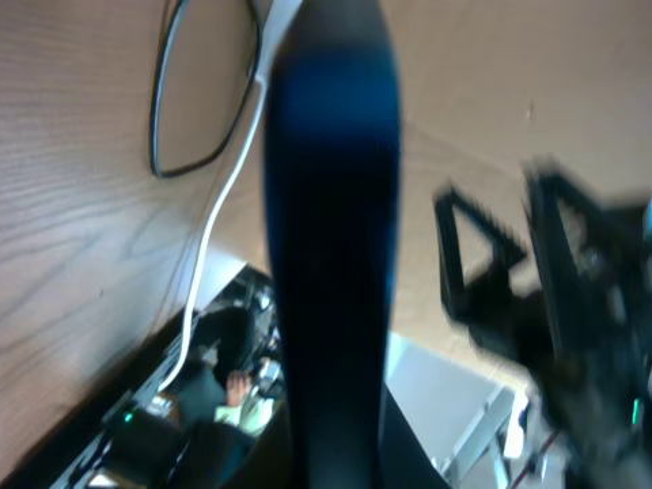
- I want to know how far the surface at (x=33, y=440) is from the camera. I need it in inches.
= 13.8
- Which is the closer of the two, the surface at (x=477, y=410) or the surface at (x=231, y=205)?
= surface at (x=231, y=205)
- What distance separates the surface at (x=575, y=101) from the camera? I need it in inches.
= 30.3
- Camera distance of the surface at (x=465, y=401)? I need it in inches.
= 141.1
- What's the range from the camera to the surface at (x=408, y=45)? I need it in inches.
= 31.5
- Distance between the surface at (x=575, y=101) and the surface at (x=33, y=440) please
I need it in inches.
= 35.2
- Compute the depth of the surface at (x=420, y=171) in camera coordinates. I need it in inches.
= 34.0
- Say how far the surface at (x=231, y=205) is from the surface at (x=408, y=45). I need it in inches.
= 18.2
